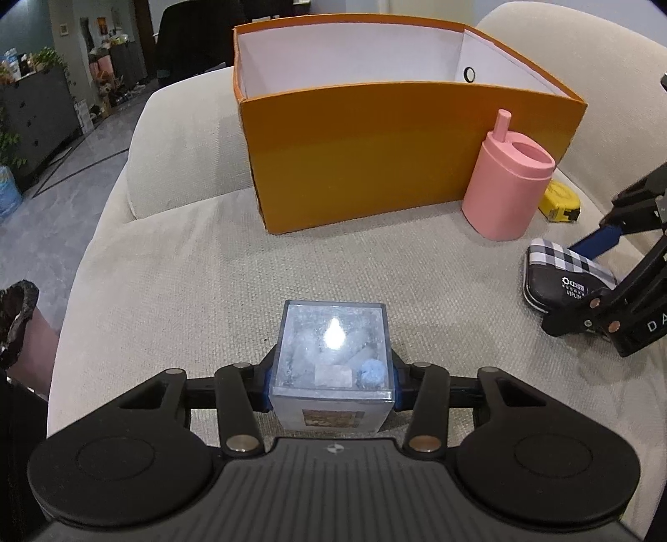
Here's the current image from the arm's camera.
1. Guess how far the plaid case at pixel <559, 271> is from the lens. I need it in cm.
16.9 cm
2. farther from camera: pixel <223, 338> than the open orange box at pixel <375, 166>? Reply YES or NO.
NO
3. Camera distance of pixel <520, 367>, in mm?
152 mm
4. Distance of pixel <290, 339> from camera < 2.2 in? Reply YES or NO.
NO
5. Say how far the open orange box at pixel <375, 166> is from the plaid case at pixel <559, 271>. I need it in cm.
14.5 cm
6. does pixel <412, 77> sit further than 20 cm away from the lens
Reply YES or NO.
YES
